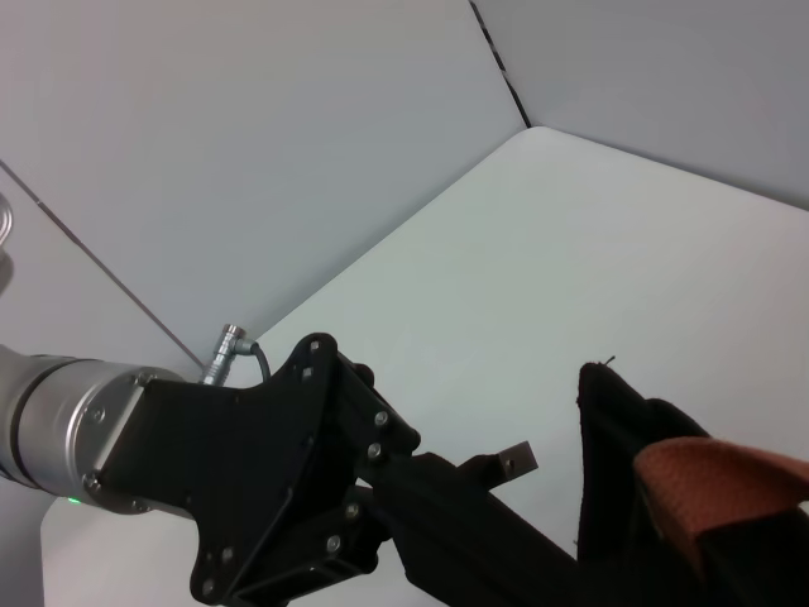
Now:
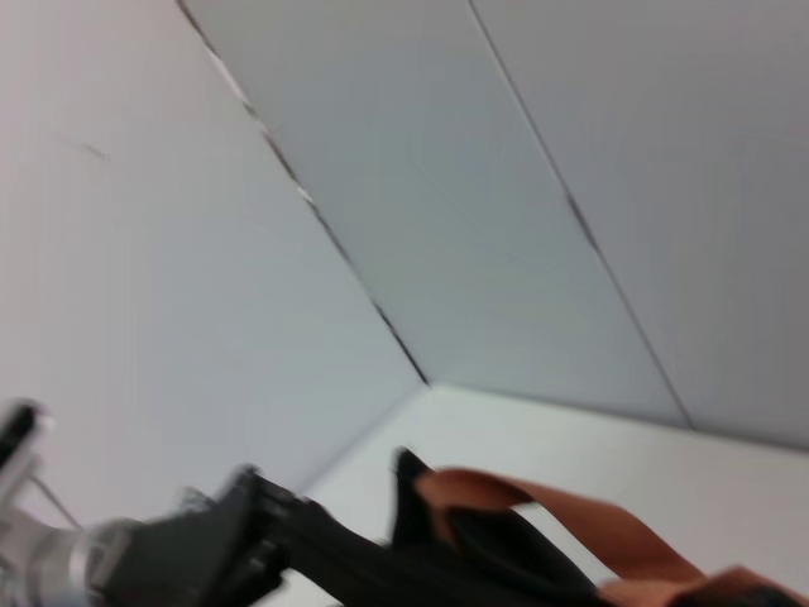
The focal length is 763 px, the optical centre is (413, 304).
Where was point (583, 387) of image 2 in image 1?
[772, 165]
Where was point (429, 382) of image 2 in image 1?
[530, 125]
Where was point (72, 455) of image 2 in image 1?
[107, 196]
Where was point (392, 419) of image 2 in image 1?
[486, 170]
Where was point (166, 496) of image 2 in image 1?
[221, 246]
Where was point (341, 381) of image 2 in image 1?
[427, 118]
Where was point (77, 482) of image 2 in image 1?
[116, 227]
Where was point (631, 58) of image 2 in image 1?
out of view
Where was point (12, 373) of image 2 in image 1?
[20, 91]
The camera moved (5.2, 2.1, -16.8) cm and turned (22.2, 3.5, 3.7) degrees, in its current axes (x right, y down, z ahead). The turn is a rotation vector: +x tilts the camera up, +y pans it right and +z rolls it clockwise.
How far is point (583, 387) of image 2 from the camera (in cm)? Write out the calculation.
Match in image 1: (772, 165)
Lens distortion: small
Corrected for the turn = (772, 165) rotated by (-22.2, -3.5, -3.7) degrees = (716, 443)
Parallax in x = 716 - 583 = 133 px
Pixels from centre = 716 - 413 = 303 px
Depth = (focal length · move right - pixels from centre · move ahead) / parallax = (763 · 5.2 - 303 · (-16.8)) / 133 = (3967.6 - (-5090.4)) / 133 = 9058 / 133 = 68.1 cm
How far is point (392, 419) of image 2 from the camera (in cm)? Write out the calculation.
Match in image 1: (486, 170)
Lens distortion: small
Corrected for the turn = (486, 170) rotated by (-22.2, -3.5, -3.7) degrees = (440, 466)
Parallax in x = 440 - 392 = 48 px
Pixels from centre = 440 - 413 = 27 px
Depth = (focal length · move right - pixels from centre · move ahead) / parallax = (763 · 5.2 - 27 · (-16.8)) / 48 = (3967.6 - (-453.6)) / 48 = 4421.2 / 48 = 92.1 cm
